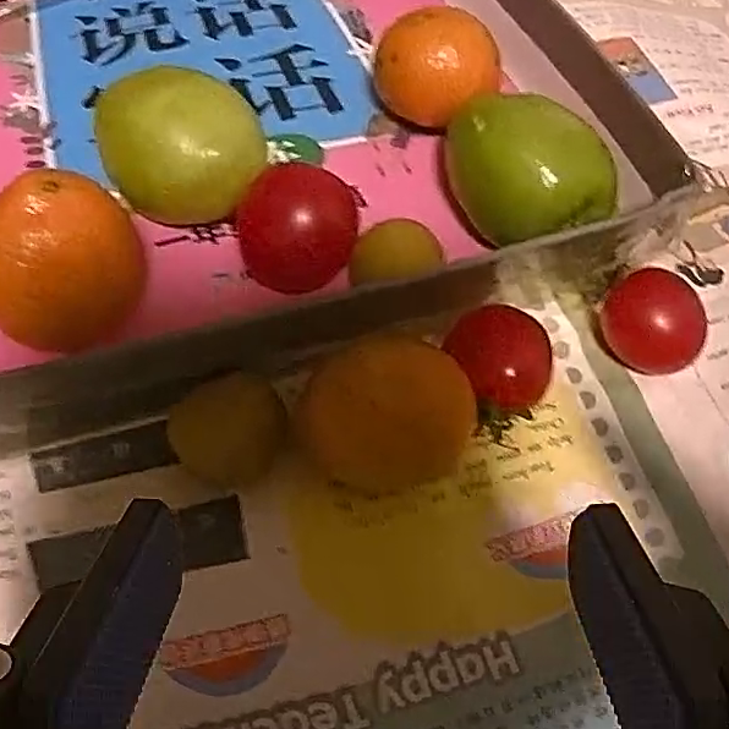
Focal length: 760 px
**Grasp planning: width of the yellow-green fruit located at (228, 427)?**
1.1 inches

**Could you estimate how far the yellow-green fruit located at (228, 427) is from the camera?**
6.4 inches

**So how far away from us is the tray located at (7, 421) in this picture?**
6.1 inches

